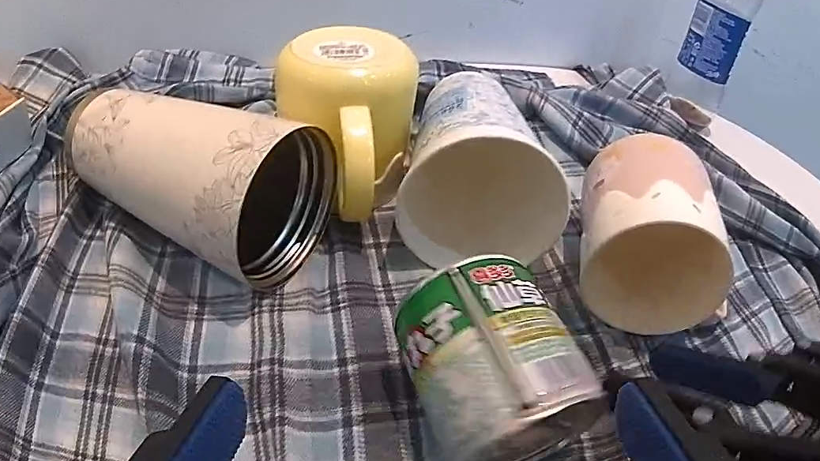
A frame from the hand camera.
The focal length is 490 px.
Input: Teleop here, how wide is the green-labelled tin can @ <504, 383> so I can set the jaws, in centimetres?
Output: About 6.3 centimetres
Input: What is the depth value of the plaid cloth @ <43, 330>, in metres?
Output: About 0.193 metres
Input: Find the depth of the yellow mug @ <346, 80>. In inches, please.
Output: About 9.5 inches
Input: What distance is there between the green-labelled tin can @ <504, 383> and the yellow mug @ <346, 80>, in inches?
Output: About 6.7 inches
